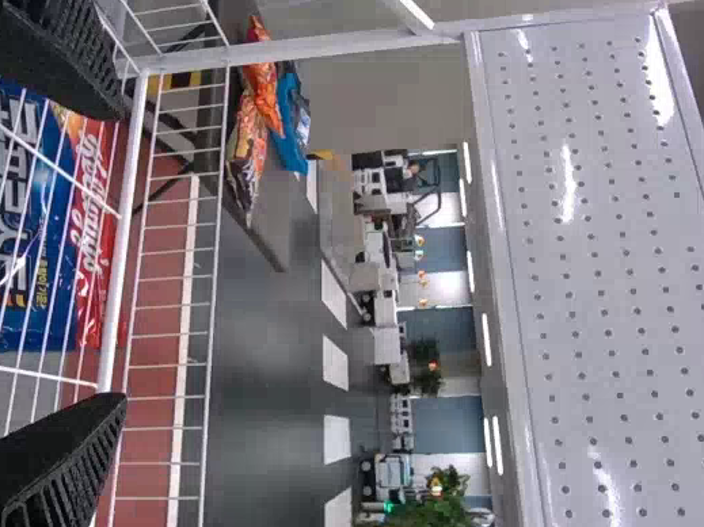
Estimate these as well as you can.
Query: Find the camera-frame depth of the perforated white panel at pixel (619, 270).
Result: 43.3 centimetres
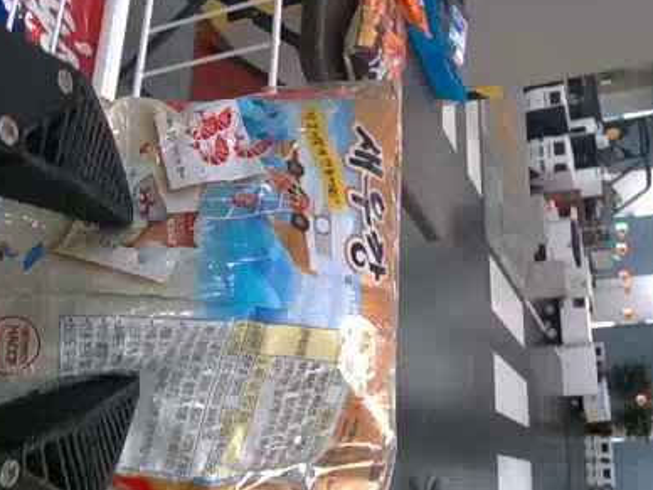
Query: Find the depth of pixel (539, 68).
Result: 222.8 centimetres
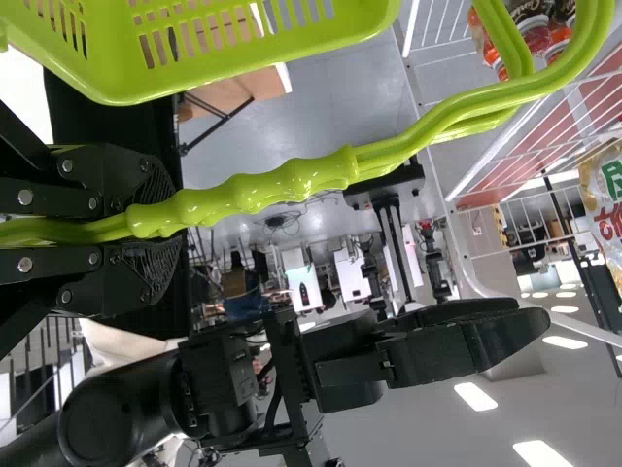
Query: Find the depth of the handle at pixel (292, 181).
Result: 14.2 centimetres
